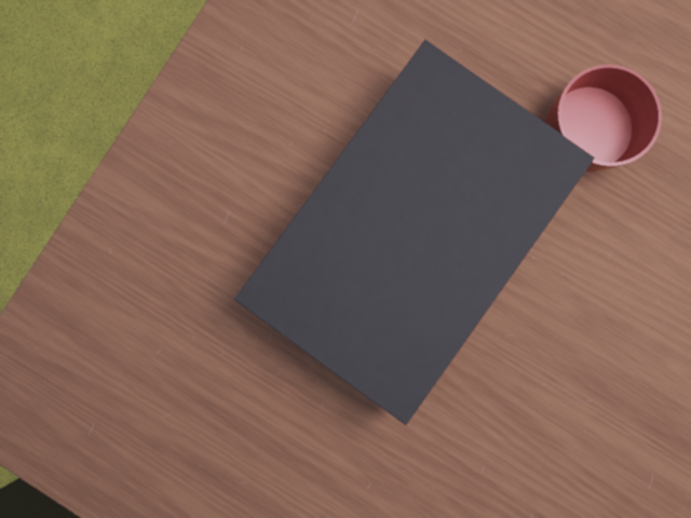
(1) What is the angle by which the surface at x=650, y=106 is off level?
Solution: 87°.
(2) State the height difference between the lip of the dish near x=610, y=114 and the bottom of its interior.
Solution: 0.031 m.
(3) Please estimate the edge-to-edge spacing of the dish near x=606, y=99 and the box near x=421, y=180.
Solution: 0.008 m.
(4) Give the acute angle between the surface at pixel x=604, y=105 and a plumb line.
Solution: 90°.
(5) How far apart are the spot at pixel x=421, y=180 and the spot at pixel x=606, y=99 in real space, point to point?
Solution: 0.191 m.
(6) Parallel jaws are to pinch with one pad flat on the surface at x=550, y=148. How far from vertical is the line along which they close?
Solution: 0°.
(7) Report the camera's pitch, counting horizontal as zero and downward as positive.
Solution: 87°.
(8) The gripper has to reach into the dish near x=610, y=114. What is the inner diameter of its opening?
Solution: 0.074 m.
